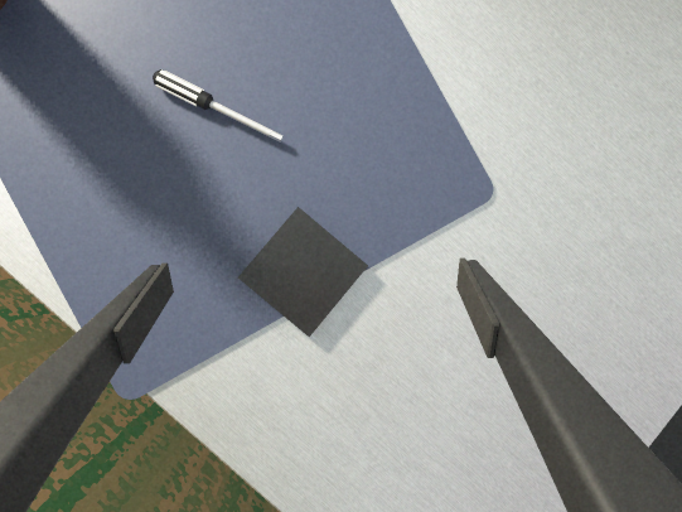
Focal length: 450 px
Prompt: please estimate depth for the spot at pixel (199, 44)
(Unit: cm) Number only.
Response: 36.9

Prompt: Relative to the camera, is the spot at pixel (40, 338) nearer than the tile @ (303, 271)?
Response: No.

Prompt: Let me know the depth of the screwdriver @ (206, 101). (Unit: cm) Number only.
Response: 35.6

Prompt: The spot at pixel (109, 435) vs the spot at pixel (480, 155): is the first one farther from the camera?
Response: Yes.

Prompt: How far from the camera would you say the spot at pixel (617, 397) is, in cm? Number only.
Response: 39.4

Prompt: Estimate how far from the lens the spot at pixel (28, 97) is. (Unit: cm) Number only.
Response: 36.1

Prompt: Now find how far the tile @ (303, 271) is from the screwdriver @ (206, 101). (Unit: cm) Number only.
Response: 15.8

